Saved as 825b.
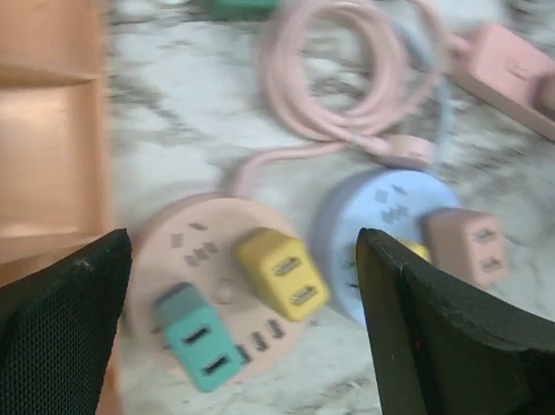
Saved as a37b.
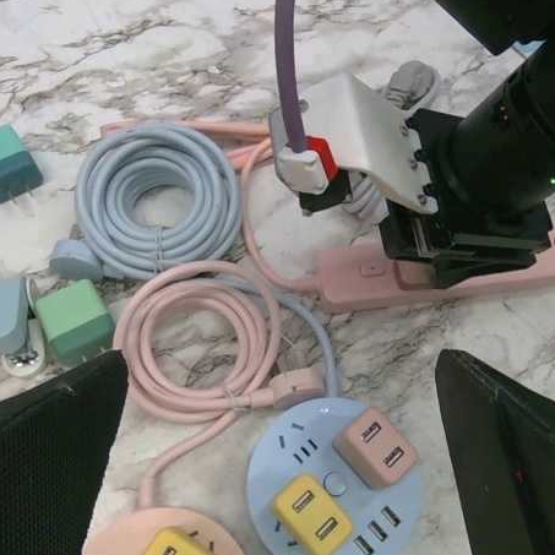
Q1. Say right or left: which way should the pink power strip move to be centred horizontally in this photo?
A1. left

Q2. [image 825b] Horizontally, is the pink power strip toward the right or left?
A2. right

